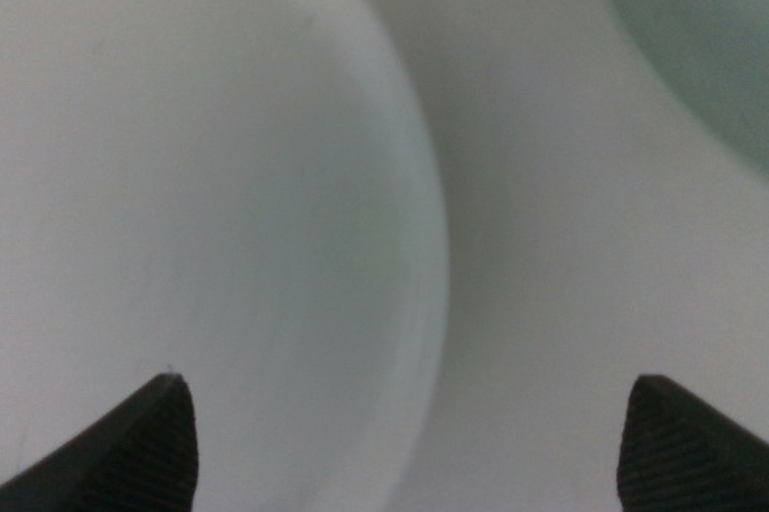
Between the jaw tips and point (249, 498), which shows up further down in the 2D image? point (249, 498)
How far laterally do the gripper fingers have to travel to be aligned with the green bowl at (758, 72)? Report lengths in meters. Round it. 0.08 right
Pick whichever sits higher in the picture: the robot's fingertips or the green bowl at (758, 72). the green bowl at (758, 72)
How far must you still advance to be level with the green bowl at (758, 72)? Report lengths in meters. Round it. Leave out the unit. 0.07
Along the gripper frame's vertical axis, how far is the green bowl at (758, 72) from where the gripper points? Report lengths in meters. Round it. 0.05 up
